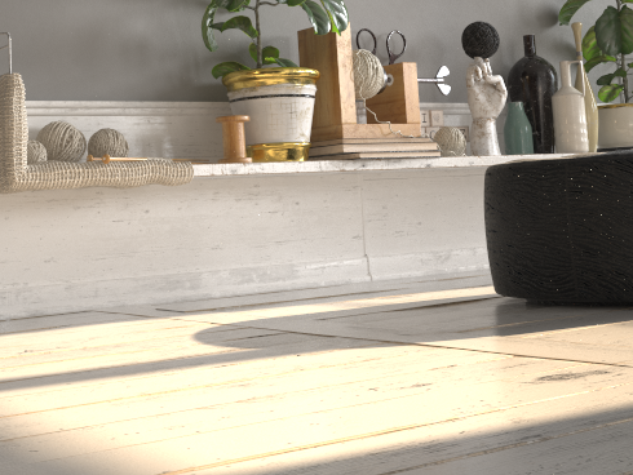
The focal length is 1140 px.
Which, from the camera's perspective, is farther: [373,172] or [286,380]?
[373,172]

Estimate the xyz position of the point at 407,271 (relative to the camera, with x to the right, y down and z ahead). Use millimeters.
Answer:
(307, 111, 3991)

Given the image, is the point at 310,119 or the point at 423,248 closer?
the point at 310,119

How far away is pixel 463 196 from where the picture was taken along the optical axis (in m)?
4.18

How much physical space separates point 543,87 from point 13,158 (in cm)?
211

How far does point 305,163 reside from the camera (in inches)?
133

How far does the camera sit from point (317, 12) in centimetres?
333

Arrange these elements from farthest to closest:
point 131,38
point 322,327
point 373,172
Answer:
point 373,172 → point 131,38 → point 322,327

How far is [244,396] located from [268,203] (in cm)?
204

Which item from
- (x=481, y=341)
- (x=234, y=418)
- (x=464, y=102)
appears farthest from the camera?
(x=464, y=102)

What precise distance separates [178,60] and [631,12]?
5.96 ft

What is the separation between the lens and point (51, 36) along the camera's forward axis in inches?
127

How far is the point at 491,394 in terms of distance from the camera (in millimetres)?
1589

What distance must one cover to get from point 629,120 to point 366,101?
1.11 meters

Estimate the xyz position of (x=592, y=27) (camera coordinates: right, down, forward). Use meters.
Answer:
(1.09, -0.83, 4.53)

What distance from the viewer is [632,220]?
256cm

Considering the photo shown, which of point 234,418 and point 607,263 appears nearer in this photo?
point 234,418

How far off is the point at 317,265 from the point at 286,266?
123 millimetres

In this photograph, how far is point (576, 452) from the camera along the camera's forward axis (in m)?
1.23

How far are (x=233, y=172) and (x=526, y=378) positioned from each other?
65.5 inches

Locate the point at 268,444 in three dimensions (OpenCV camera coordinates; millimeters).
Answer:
(-56, 228, 1323)

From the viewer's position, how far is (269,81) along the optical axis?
10.9 ft

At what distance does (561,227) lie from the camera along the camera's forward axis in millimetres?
2633
